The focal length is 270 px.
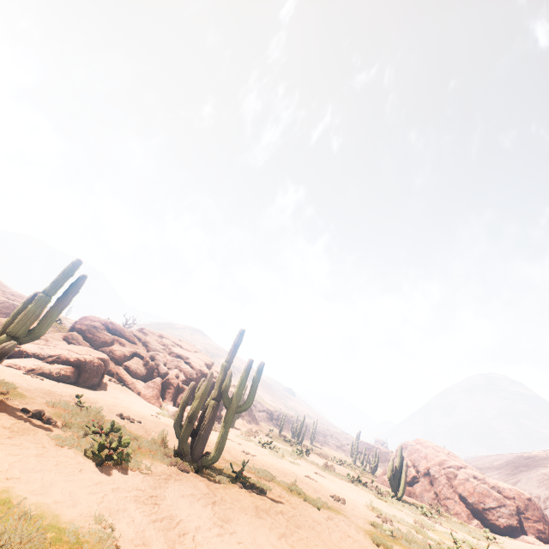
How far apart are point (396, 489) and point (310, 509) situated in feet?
41.2

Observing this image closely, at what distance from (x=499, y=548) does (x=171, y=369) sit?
1990 centimetres

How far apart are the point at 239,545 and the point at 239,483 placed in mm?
3276

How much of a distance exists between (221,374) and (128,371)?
11567mm

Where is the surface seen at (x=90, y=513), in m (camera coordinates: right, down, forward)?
(-2.25, 2.93, 3.36)

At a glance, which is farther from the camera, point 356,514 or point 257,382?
point 356,514

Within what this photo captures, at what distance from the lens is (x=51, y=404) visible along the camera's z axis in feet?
23.9

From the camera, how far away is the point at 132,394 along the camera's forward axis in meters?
15.2

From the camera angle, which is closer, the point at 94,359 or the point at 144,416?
the point at 144,416

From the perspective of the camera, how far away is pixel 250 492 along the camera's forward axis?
22.3ft

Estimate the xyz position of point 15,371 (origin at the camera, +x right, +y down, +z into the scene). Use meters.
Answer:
(-9.32, 3.48, 9.89)

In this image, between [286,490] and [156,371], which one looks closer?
[286,490]

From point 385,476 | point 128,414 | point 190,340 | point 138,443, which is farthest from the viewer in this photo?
point 190,340

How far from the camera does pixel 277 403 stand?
7131 cm

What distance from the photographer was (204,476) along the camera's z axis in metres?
6.69

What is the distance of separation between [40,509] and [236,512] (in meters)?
3.38

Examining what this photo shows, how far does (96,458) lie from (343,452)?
67.6 metres

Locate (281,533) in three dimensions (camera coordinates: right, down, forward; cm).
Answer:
(13, 475, 504)

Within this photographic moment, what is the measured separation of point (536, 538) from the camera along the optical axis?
18422 mm

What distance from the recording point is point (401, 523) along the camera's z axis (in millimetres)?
10281

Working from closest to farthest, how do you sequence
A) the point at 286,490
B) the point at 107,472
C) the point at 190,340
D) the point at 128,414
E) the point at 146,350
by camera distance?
the point at 107,472 → the point at 286,490 → the point at 128,414 → the point at 146,350 → the point at 190,340

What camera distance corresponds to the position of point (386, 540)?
6789mm

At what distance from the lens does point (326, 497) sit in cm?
969
